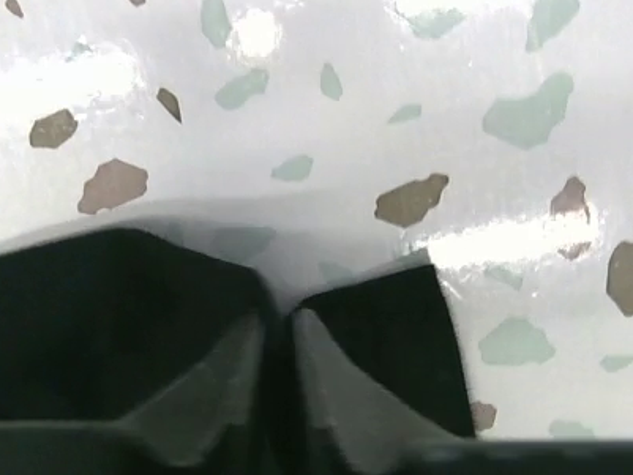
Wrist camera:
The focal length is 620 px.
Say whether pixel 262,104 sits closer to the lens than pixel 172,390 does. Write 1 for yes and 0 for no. 0
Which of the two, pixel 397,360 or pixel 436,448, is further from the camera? Pixel 397,360.
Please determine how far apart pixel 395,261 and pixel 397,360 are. 1.1 in.
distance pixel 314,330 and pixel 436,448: 3.6 in.
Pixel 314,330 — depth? 4.9 in.
